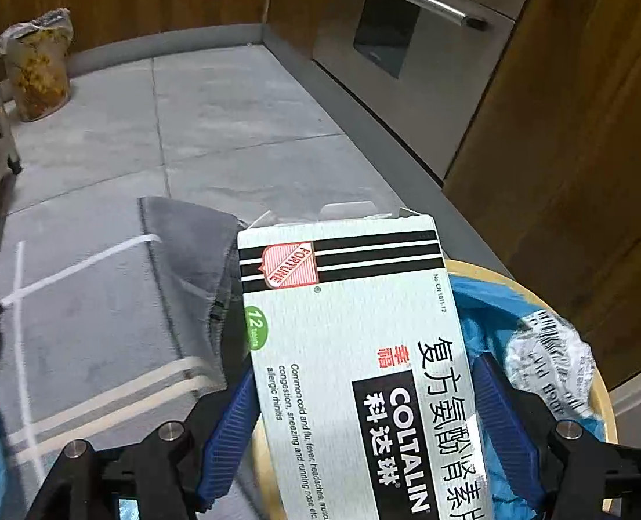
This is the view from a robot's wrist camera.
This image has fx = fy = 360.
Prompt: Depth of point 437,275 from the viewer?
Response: 118 millimetres

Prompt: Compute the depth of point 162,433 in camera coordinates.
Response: 74 millimetres

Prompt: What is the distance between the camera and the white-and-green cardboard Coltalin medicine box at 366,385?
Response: 105 millimetres

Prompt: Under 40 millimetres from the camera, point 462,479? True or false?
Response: false

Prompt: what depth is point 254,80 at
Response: 1011 millimetres

